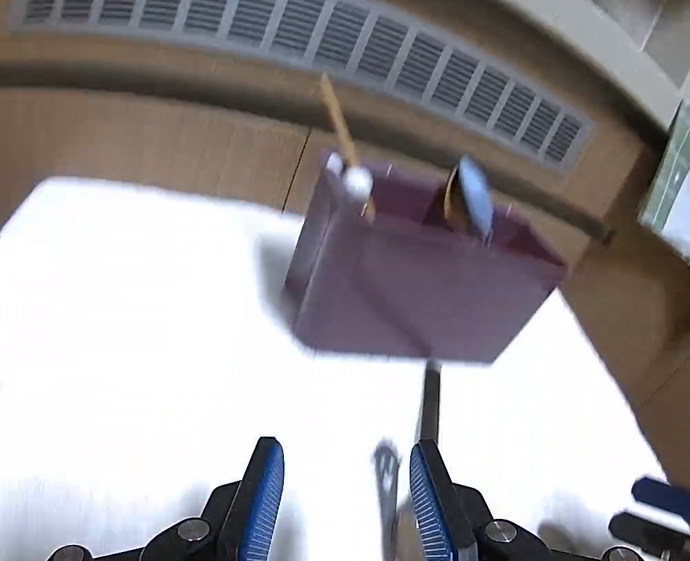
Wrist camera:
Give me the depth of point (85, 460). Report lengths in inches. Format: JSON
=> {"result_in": 6.3}
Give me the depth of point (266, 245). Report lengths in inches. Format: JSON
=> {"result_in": 14.1}
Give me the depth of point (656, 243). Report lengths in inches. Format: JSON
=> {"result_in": 21.4}
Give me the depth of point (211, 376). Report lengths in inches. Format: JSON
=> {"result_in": 9.0}
